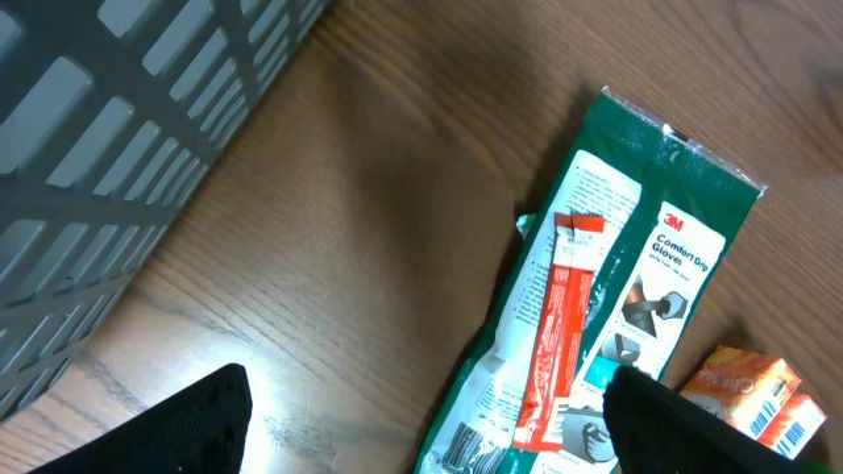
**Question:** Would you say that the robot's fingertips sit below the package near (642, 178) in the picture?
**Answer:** yes

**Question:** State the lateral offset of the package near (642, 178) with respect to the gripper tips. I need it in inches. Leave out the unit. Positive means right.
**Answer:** 5.6

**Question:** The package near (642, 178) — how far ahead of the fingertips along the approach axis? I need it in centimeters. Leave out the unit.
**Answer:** 19.5

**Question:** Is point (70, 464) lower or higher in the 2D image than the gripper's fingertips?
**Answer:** lower

